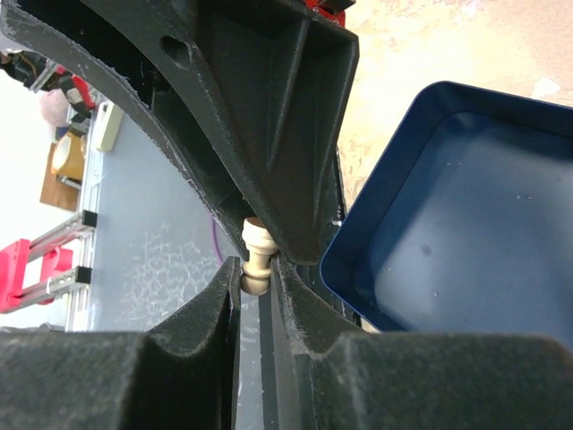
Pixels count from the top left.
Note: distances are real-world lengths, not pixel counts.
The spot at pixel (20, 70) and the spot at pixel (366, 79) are 58.2 inches apart.
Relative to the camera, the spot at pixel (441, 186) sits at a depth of 13.2 inches.
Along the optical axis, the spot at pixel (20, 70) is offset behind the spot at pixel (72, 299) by 26.0 inches.
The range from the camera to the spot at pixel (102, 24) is 4.7 inches.
